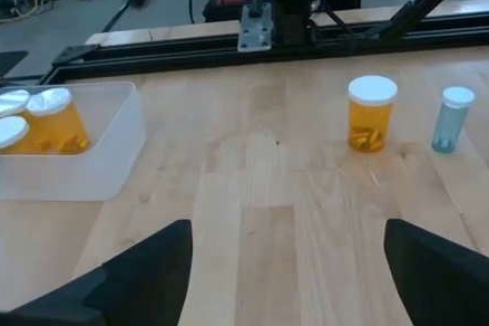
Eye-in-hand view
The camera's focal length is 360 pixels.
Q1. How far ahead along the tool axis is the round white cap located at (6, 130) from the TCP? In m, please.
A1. I'd say 0.243 m.

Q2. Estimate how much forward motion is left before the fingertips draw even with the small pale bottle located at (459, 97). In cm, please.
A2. Around 23.1 cm to go.

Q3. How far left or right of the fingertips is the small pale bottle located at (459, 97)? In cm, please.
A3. For the small pale bottle located at (459, 97): 17.0 cm right.

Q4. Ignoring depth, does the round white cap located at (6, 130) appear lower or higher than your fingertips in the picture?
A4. The round white cap located at (6, 130) is higher in the picture.

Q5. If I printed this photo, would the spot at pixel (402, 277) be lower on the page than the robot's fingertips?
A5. Yes.

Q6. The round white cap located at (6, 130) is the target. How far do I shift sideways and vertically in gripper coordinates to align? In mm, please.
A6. To line the gripper up with the round white cap located at (6, 130) in its own frame, it should move 255 mm left and 23 mm down.

